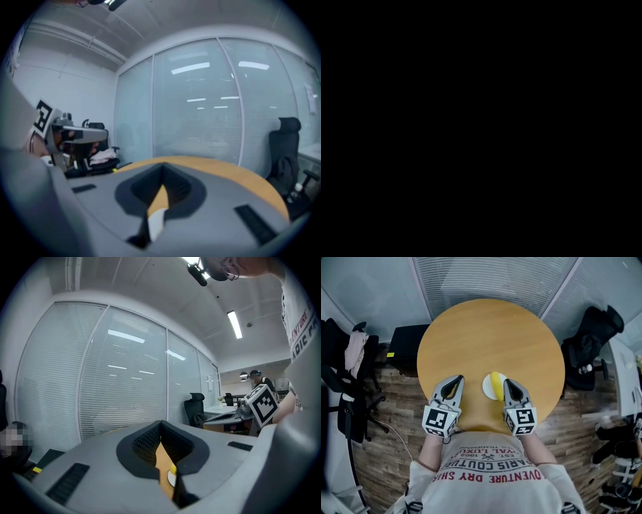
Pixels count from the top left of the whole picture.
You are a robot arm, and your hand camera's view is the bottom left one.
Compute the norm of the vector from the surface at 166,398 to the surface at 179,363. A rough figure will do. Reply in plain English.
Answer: About 0.7 m, straight-line.
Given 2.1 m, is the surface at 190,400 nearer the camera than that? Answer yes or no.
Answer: yes
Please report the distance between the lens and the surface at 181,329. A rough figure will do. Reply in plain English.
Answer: I'd estimate 1.6 m.
